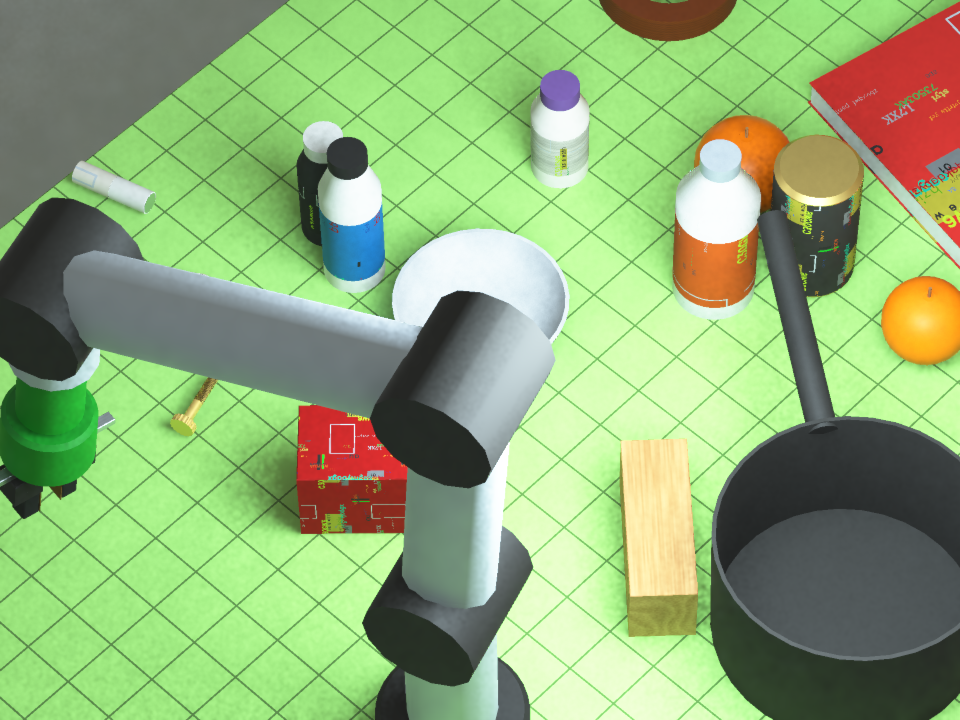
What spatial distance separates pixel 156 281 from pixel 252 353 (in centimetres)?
9.8

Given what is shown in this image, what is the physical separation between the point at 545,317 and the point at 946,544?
35.0 cm

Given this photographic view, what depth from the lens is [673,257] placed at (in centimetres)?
302.9

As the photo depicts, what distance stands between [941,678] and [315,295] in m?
0.581

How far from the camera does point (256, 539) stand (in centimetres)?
293.8

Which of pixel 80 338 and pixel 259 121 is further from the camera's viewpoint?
pixel 259 121

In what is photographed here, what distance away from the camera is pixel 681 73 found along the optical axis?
10.436 ft

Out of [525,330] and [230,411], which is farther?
[230,411]

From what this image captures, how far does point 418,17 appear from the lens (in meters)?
3.217

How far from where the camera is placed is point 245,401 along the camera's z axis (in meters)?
3.008

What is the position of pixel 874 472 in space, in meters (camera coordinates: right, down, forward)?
(0.282, 0.080, 2.900)

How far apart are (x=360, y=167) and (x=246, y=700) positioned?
1.312 ft

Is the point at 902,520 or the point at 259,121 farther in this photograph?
the point at 259,121

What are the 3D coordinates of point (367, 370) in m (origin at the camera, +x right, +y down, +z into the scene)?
(-0.069, 0.006, 2.484)

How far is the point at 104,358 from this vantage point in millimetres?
3032

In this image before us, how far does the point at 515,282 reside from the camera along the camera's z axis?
10.017 feet

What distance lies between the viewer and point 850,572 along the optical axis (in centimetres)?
291.0
